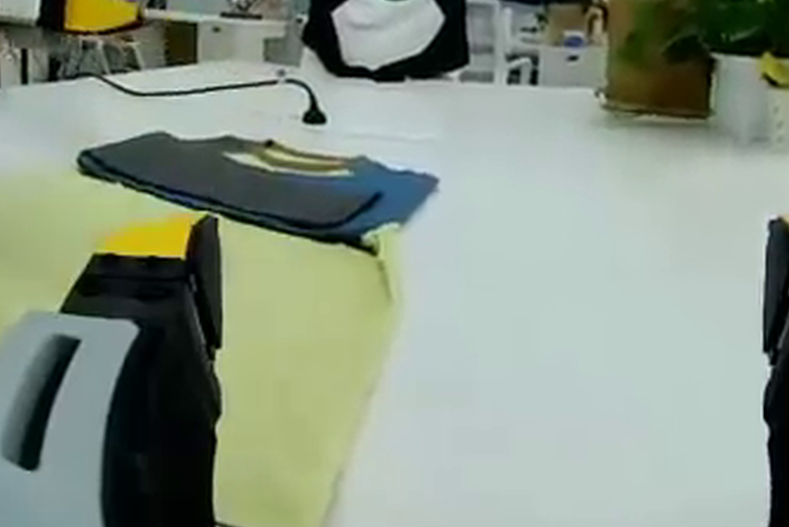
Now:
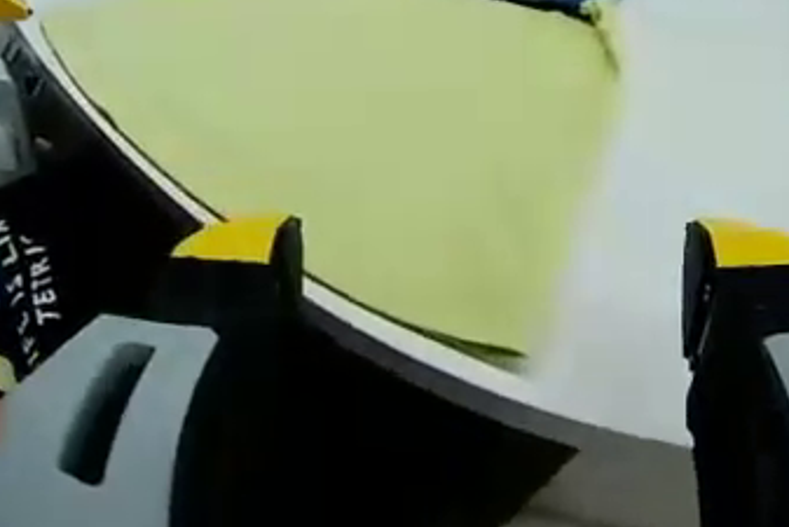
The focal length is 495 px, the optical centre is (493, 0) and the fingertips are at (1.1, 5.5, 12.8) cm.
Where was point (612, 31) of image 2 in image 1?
[391, 261]
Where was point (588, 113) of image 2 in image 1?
[364, 341]
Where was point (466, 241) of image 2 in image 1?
[253, 456]
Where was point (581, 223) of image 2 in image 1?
[355, 439]
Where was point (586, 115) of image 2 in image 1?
[361, 344]
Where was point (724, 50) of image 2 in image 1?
[507, 262]
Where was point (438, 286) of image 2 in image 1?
[233, 489]
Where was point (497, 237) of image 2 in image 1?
[279, 453]
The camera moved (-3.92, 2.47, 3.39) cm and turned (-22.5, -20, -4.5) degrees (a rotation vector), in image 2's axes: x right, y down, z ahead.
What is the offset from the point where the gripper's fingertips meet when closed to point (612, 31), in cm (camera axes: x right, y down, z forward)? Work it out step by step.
In image 1: (391, 261)
Lens distortion: too large to triangulate
Depth: about 29.3 cm
Right of the camera: about 7.2 cm
Down from the camera: about 1.9 cm
Offset = (right, down, depth) - fingertips = (7.2, 1.9, 29.3) - (1.1, 5.5, 12.8) = (6.1, -3.6, 16.5) cm
Between the fingers? no
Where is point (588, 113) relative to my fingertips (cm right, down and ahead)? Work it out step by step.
In image 1: (364, 341)
Lens distortion: too large to triangulate
Depth: about 22.7 cm
Right of the camera: about 4.5 cm
Down from the camera: about 5.4 cm
Offset = (right, down, depth) - fingertips = (4.5, 5.4, 22.7) - (1.1, 5.5, 12.8) = (3.4, -0.1, 9.9) cm
Between the fingers? no
